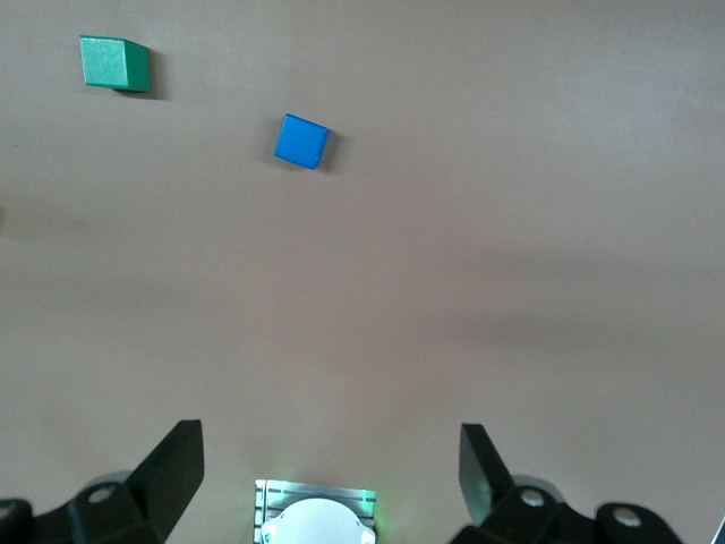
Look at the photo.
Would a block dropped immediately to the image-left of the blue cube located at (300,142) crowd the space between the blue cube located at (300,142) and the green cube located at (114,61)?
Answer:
yes
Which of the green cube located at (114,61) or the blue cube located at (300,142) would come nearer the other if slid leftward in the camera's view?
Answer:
the blue cube
